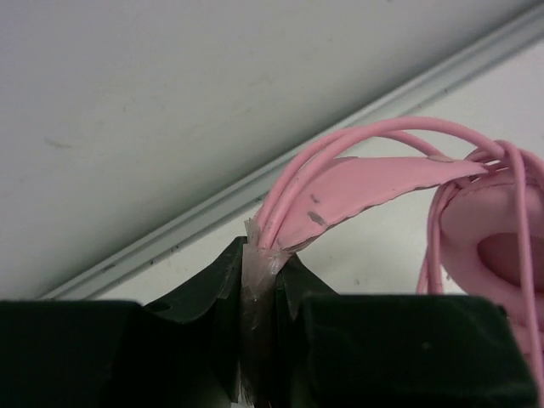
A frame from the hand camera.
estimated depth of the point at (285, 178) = 0.131 m.
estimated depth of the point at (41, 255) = 0.484 m.
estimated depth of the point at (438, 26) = 0.450 m.
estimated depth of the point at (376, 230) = 0.436 m.
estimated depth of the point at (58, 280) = 0.557 m.
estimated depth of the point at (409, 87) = 0.505 m.
